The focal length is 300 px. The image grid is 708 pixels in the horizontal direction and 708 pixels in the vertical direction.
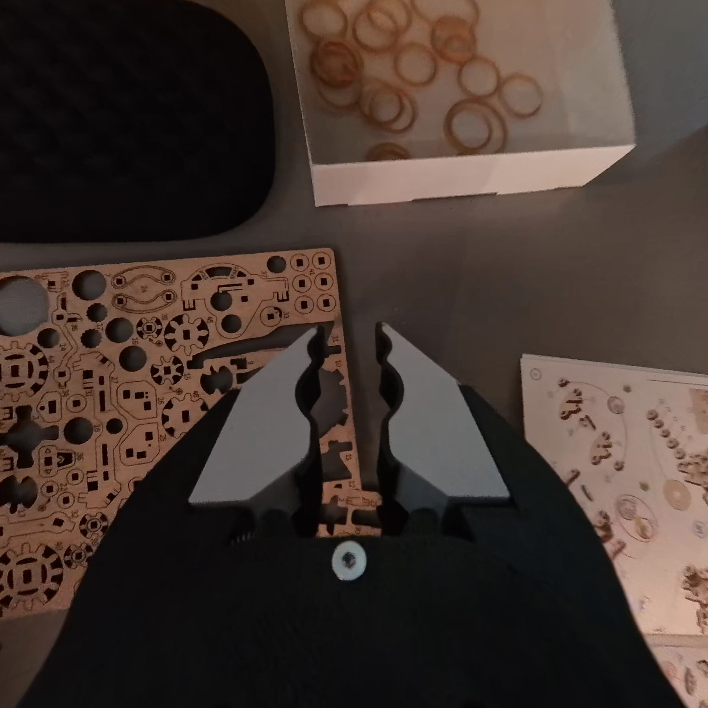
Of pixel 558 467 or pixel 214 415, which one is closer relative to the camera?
pixel 214 415

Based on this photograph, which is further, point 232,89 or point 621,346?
point 621,346

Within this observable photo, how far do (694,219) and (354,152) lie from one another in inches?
8.76

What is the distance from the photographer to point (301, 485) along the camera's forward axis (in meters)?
0.071

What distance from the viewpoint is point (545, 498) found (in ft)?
0.208

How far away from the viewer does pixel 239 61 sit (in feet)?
0.518

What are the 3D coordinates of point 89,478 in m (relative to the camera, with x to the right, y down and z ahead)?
(-0.130, 0.062, 0.147)

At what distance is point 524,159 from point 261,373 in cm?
16.5

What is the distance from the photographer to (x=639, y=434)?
169 millimetres

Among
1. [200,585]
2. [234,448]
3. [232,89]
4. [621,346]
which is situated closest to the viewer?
[200,585]

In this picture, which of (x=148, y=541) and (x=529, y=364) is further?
(x=529, y=364)

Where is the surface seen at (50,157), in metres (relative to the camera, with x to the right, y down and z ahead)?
(-0.147, -0.095, 0.144)

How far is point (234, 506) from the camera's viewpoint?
2.46 inches

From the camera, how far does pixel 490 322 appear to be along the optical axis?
0.572 ft

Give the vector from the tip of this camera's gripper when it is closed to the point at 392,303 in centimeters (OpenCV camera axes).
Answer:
(2.4, -1.6, 1.7)

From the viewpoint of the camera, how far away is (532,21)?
0.629 ft

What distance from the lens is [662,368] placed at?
181 mm

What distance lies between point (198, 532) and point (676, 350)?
0.263 meters

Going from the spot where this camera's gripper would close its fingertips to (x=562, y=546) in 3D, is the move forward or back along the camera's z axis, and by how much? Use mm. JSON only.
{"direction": "back", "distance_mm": 98}

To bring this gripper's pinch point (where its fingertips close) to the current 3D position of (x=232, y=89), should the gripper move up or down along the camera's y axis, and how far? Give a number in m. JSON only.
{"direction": "up", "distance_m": 0.126}

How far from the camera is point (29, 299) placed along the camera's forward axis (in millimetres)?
153

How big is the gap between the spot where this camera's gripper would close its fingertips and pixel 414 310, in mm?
42

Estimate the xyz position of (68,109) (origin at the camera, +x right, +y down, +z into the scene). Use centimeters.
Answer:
(-14.0, -12.0, 14.6)

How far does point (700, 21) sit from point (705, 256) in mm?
168

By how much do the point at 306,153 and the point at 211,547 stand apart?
0.632 feet

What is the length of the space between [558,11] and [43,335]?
0.354 meters

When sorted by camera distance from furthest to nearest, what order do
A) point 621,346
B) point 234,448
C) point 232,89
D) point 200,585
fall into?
point 621,346, point 232,89, point 234,448, point 200,585
